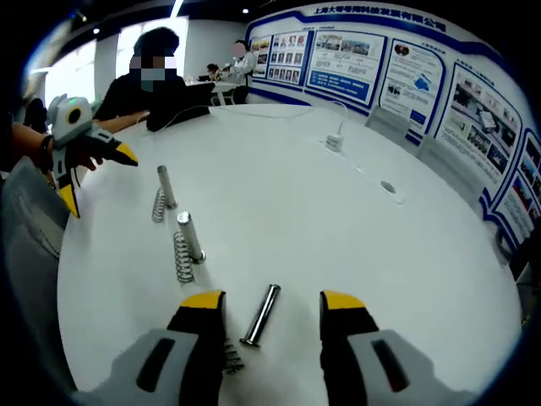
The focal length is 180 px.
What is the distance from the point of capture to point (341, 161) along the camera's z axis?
37.1 centimetres

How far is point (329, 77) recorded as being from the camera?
72.17 inches

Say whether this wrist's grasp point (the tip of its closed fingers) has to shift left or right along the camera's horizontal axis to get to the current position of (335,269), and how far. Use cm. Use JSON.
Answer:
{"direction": "right", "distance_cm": 6.1}

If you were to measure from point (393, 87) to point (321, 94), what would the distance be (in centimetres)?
107.2

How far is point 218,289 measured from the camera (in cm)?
14.1

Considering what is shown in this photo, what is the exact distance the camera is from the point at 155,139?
1.166 ft

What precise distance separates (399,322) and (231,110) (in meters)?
0.741

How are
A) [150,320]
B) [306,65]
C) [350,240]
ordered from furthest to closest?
[306,65] → [350,240] → [150,320]

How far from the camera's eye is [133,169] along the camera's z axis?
25.3 centimetres

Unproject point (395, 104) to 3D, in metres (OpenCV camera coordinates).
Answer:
(1.300, -1.112, 1.324)

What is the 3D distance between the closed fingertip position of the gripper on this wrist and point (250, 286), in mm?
34

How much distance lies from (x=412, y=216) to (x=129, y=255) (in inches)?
17.43

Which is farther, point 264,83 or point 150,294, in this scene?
point 264,83

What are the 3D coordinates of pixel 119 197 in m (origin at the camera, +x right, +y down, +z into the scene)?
(-0.236, -0.017, 0.198)

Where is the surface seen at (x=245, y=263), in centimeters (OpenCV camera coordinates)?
(-2.7, 5.3, 16.5)

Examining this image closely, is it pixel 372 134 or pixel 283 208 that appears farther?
pixel 372 134

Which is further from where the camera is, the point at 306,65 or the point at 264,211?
the point at 306,65

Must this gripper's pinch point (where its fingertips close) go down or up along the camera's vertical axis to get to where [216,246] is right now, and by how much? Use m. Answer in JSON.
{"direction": "up", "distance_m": 0.023}

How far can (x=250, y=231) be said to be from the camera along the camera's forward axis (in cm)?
19.5

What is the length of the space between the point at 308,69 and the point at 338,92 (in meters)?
0.661

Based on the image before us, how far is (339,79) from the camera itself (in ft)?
5.690

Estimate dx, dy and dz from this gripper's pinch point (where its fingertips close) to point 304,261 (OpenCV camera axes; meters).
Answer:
(0.028, -0.007, 0.050)

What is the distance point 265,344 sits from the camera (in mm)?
111

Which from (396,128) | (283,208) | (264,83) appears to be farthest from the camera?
(264,83)

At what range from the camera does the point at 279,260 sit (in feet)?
0.569

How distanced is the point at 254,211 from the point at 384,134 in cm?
179.7

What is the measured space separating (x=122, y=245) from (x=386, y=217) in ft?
1.228
